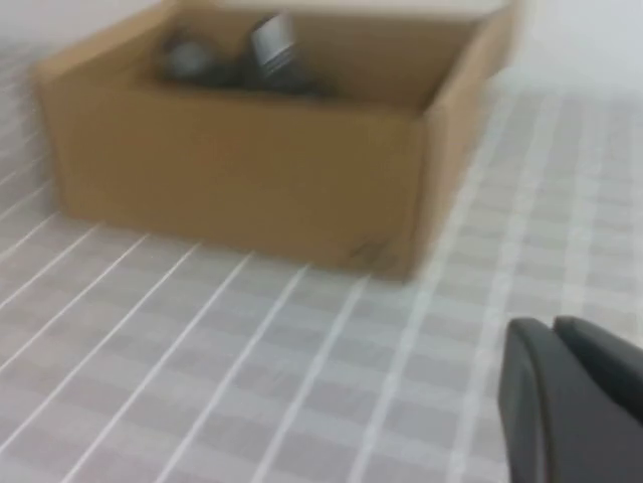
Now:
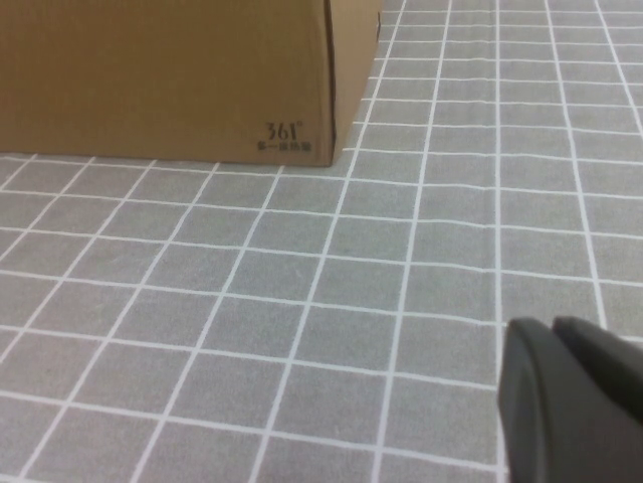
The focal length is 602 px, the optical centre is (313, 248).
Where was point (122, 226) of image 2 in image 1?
[215, 320]
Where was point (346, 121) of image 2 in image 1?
[430, 239]
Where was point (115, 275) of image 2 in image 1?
[206, 369]
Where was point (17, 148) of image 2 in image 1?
[128, 230]
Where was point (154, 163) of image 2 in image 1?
[248, 259]
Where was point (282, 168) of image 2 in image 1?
[366, 278]
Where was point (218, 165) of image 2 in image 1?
[307, 265]
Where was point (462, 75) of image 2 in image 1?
[546, 201]
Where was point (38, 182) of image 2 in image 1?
[144, 266]
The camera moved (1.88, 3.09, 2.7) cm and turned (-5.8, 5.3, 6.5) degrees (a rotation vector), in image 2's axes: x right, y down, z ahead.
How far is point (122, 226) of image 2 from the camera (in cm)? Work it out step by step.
In image 1: (215, 320)
Lens distortion: small
Corrected for the turn = (215, 320) rotated by (5.8, -5.3, -6.5) degrees = (163, 273)
Disparity in y = 273 - 226 = 47 px
Pixels from centre = 273 - 248 = 25 px
Depth = (focal length × move down - pixels from centre × move ahead) / disparity = (602 × 3.09 - 25 × 2.7) / 47 = (1860.18 - 67.5) / 47 = 1792.68 / 47 = 38.1 cm
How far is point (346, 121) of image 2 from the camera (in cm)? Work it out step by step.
In image 1: (430, 239)
Lens distortion: small
Corrected for the turn = (430, 239) rotated by (5.8, -5.3, -6.5) degrees = (369, 168)
Disparity in y = 168 - 121 = 47 px
Pixels from centre = 168 - 248 = -80 px
Depth = (focal length × move down - pixels from centre × move ahead) / disparity = (602 × 3.09 - (-80) × 2.7) / 47 = (1860.18 - (-216)) / 47 = 2076.18 / 47 = 44.2 cm
